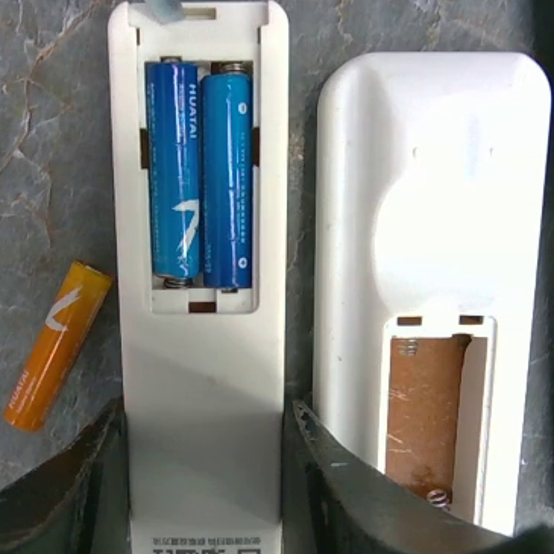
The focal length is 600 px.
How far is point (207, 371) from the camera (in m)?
0.13
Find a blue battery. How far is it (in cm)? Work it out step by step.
Pixel: (172, 123)
Edges: (171, 61), (178, 287)
Apparent size = sqrt((178 - 171)^2 + (287 - 61)^2) = 226 px
Real size: about 4.5 cm
Depth = focal length * real size / apparent size = 600 * 4.5 / 226 = 11.9 cm
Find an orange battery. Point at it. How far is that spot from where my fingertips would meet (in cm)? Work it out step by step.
Where the fingertips would meet: at (207, 416), depth: about 14.9 cm
Orange battery: at (84, 287), depth: about 13.6 cm
Ahead = object depth - fingertip depth = 13.6 - 14.9 = -1.3 cm
Right of the fingertips: about -2.8 cm
Down from the fingertips: about -3.1 cm
Straight-line distance = sqrt(ahead^2 + right^2 + down^2) = sqrt((-1.3)^2 + (-2.8)^2 + (-3.1)^2) = 4.4 cm
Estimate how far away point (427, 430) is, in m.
0.14
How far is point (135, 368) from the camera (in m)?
0.13
